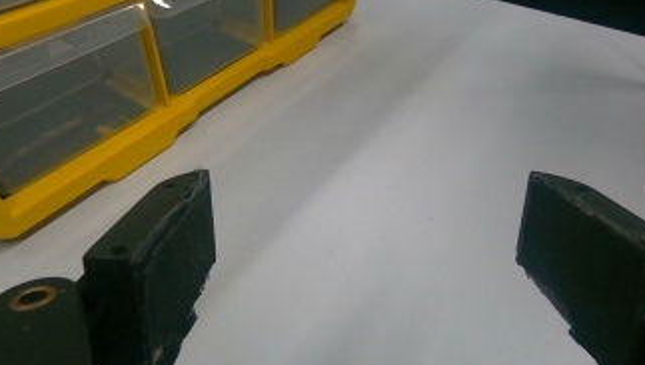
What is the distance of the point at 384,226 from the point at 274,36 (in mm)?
214

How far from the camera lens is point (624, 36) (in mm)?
488

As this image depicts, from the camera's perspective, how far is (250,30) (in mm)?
367

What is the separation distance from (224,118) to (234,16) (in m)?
0.082

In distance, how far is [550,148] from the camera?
34.6cm

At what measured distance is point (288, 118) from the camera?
0.357 m

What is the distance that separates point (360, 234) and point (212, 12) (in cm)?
19.8

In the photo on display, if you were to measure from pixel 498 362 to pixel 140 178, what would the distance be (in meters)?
0.250

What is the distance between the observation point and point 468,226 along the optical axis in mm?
286

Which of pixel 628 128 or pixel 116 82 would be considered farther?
pixel 628 128

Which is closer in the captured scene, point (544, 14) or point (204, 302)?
point (204, 302)

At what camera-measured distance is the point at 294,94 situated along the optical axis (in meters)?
0.381

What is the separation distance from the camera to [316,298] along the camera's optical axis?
0.246 metres

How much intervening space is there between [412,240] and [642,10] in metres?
1.271

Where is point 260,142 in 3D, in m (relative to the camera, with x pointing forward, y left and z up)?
(0.334, 0.048, 0.031)

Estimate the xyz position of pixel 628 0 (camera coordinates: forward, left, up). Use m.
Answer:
(1.131, -0.823, 0.490)

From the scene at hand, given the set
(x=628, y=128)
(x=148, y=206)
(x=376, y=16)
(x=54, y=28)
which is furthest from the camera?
(x=376, y=16)

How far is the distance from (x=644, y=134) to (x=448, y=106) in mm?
167

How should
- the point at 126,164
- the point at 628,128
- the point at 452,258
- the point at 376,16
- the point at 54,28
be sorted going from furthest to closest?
the point at 376,16, the point at 628,128, the point at 126,164, the point at 452,258, the point at 54,28

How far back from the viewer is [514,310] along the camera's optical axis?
0.806 feet

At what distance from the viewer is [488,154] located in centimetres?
33.8

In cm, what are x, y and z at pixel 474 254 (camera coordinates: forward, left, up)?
(27.1, -9.5, -4.5)
